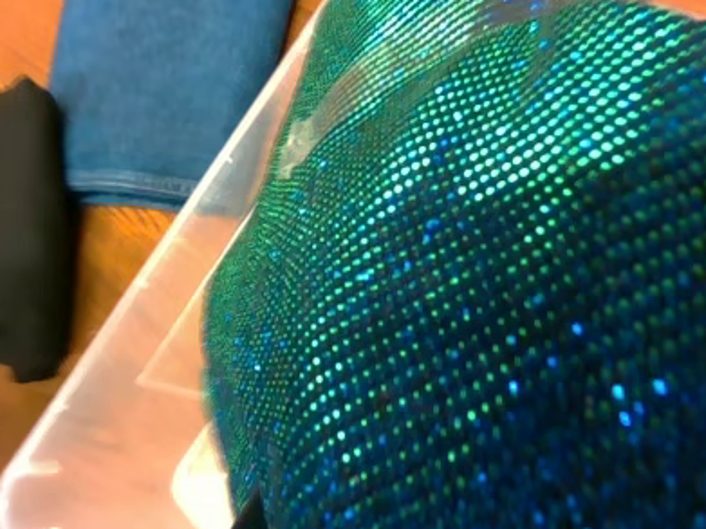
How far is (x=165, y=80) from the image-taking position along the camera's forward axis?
452mm

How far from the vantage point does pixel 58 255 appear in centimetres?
47.8

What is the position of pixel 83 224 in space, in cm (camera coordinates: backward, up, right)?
(-52.0, 3.6, -24.2)

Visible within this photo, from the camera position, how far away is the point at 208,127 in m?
0.435

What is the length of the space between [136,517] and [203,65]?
1.091ft

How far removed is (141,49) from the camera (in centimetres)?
47.1

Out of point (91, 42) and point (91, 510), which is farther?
point (91, 42)

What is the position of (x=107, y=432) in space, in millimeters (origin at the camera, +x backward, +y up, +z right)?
(-344, -100, -146)

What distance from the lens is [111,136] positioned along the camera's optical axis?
1.529 ft

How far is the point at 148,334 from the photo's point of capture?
12.92 inches

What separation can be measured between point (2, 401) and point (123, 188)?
0.227 metres

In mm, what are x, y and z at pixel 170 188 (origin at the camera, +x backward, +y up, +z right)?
(-438, 57, -137)

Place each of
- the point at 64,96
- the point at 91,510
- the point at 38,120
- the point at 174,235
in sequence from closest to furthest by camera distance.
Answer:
the point at 174,235
the point at 91,510
the point at 38,120
the point at 64,96

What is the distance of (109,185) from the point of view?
46.4cm

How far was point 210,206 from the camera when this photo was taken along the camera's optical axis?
0.315 m

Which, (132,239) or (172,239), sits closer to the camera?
(172,239)

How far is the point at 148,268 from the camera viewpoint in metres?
0.311

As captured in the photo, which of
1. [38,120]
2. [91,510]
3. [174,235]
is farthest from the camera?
[38,120]

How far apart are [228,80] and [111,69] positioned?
121 mm

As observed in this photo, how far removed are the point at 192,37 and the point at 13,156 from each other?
17.6 cm

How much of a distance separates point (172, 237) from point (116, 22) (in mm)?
290

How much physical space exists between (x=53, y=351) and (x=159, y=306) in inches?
8.15

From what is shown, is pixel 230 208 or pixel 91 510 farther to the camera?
pixel 91 510
